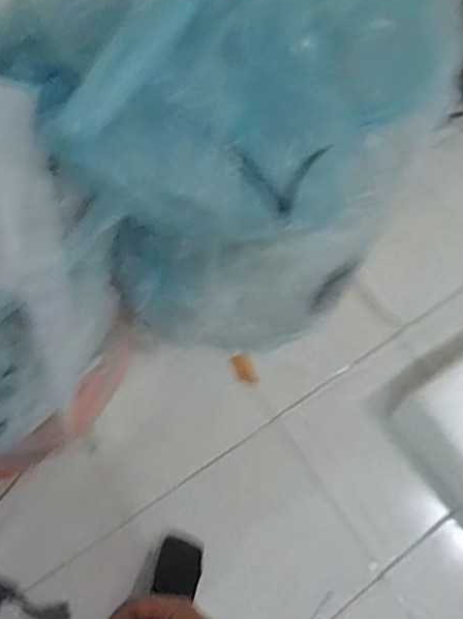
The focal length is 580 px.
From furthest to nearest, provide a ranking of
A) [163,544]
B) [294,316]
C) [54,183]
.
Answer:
[294,316] > [163,544] > [54,183]

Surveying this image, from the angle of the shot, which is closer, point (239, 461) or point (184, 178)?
point (184, 178)

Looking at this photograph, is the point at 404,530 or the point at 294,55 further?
the point at 404,530

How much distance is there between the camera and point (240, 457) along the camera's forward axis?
1.35 m

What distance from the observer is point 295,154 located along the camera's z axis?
85.7 centimetres

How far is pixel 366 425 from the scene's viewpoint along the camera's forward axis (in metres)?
1.38

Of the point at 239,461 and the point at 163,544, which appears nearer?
the point at 163,544

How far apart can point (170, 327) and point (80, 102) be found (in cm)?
58.7

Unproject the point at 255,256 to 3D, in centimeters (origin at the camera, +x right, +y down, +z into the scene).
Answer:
(4.3, -9.8, 104.8)

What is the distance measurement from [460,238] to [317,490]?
2.708 feet

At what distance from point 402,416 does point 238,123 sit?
0.84 m

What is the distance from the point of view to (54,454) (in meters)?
1.24

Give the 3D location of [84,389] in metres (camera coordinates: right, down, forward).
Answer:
(-0.298, 0.161, 1.160)

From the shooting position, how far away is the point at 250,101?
0.83 meters

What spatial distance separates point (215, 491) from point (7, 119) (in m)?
0.90

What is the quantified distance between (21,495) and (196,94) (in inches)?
35.71

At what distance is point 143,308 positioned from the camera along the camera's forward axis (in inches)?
46.49

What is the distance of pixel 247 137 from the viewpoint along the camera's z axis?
2.781ft

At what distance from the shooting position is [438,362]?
1.46 metres

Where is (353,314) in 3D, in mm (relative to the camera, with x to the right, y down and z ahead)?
(319, 10, 1533)

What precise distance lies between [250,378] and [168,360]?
20.7 centimetres

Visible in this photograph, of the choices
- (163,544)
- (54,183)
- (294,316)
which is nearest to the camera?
(54,183)

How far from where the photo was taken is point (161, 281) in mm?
1144
